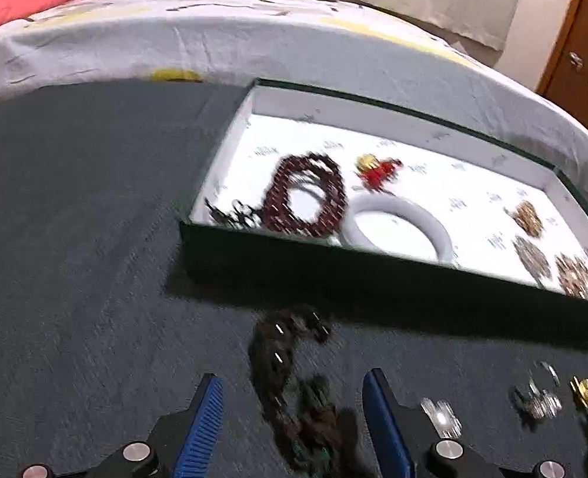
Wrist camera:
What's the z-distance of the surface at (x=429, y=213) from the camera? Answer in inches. 8.7 inches
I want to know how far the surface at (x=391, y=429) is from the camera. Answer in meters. 0.079 meters
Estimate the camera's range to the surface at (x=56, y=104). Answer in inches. 13.4 inches
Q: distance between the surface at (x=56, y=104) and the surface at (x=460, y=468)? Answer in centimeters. 47.5 centimeters
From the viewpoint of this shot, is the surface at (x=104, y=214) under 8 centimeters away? No
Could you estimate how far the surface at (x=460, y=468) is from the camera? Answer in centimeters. 6.0 centimeters
